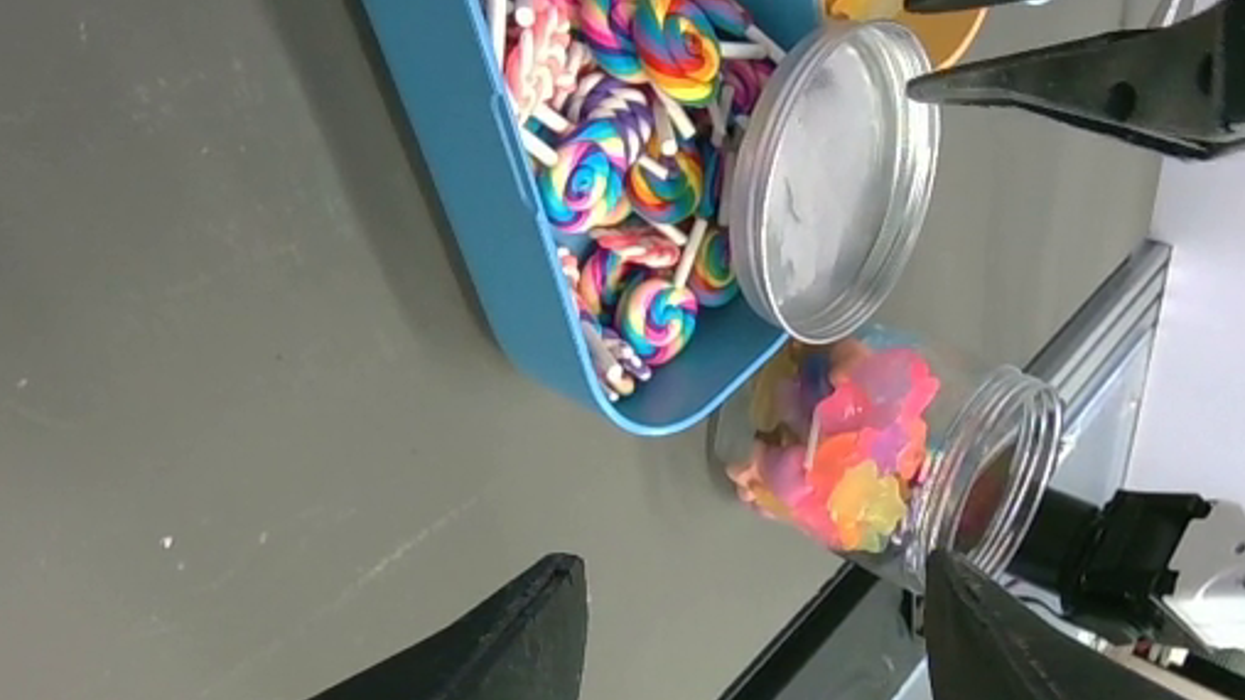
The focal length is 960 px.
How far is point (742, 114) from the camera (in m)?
0.26
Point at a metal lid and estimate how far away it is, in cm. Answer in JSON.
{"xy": [836, 168], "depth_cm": 26.5}
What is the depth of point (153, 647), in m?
0.21
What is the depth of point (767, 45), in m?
0.25
